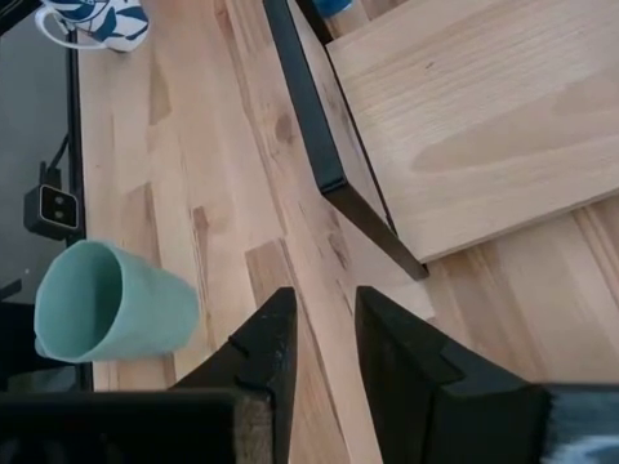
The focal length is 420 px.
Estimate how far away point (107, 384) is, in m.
0.389
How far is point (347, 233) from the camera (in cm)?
33.3
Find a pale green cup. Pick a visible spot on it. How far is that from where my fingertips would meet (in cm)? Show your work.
Where the fingertips would meet: at (329, 305), depth ≈ 10.9 cm
Pale green cup: at (93, 308), depth ≈ 34.7 cm
Ahead = object depth − fingertip depth = 34.7 − 10.9 = 23.8 cm
Right of the fingertips ≈ -17.3 cm
Down from the fingertips ≈ 4.3 cm
Total distance = √(ahead² + right² + down²) = √(23.8² + (-17.3)² + 4.3²) = 29.7 cm
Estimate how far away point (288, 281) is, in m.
0.342
